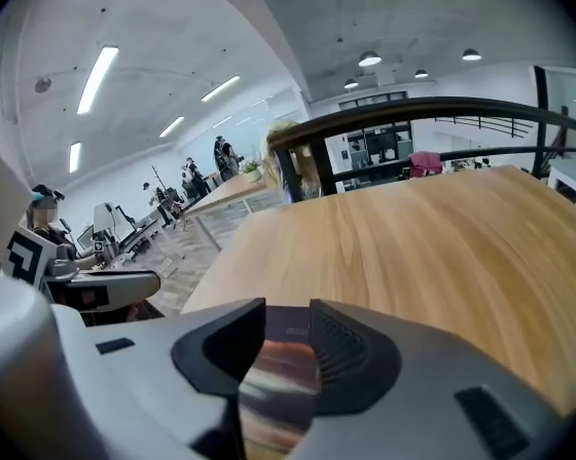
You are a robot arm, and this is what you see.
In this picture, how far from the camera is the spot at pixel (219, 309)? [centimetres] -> 7.8
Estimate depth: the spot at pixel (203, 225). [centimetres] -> 134.1
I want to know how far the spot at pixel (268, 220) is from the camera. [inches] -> 21.0
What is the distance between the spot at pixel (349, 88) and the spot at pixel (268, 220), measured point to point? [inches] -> 271.2
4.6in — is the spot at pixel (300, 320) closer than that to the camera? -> No.
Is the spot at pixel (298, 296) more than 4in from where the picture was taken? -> Yes.
